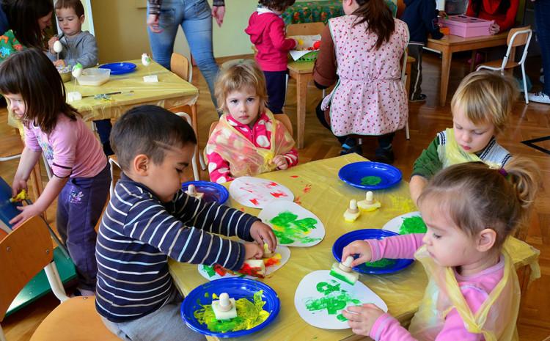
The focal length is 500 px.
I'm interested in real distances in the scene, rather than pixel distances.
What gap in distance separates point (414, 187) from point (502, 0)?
5105 millimetres

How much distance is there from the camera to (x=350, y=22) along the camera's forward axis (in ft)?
10.9

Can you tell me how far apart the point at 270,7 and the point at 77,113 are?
207cm

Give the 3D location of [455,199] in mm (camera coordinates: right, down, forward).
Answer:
(379, 60, 1058)

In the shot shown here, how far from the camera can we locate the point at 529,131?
14.4 feet

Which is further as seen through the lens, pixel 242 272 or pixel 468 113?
pixel 468 113

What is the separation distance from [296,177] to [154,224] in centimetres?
72

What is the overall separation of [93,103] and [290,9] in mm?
4117

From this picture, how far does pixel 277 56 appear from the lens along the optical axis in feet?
12.9

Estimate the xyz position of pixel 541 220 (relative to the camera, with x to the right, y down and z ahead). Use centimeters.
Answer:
(158, 29, 298)

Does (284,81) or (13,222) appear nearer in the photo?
(13,222)

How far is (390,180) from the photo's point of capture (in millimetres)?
1856

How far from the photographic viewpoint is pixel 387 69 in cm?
340

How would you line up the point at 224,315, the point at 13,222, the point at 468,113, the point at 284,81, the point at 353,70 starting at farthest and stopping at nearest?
the point at 284,81
the point at 353,70
the point at 13,222
the point at 468,113
the point at 224,315

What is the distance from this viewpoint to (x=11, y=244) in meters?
1.38

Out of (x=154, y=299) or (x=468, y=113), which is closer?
(x=154, y=299)

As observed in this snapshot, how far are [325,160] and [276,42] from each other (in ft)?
6.60

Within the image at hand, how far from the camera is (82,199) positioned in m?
2.21

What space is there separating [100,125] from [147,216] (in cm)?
257

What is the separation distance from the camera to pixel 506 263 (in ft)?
3.66

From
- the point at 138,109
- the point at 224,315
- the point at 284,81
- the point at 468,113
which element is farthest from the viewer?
the point at 284,81

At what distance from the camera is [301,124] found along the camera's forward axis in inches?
159

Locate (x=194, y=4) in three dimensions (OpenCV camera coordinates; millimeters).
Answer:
(-564, -1165, 3549)
